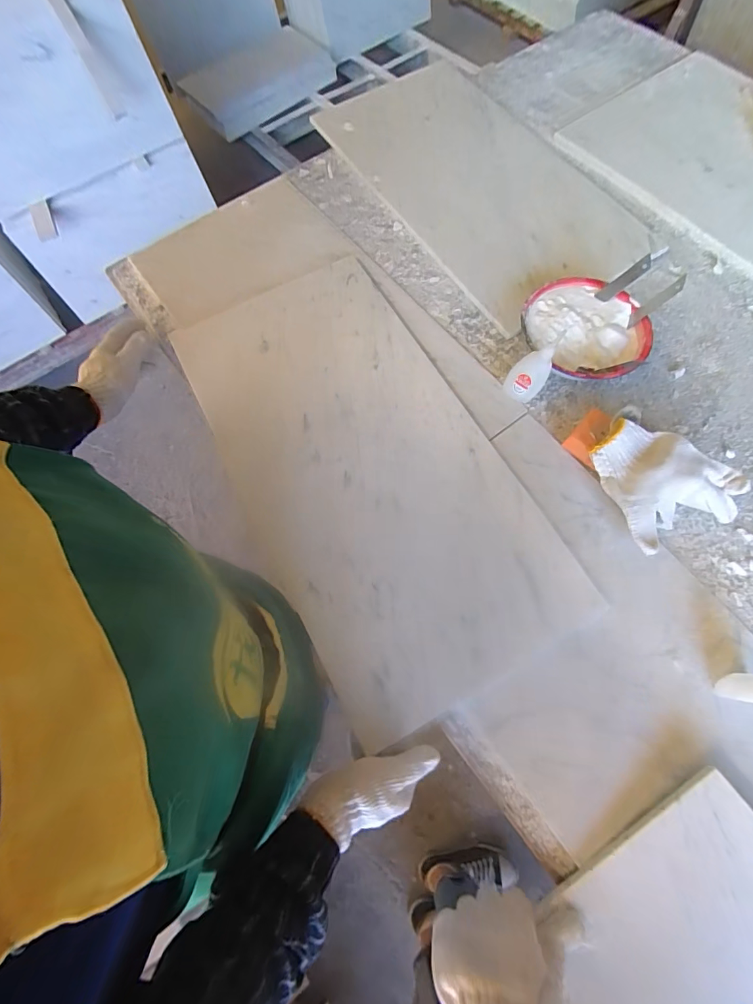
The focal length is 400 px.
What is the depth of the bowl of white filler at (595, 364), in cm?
54.4
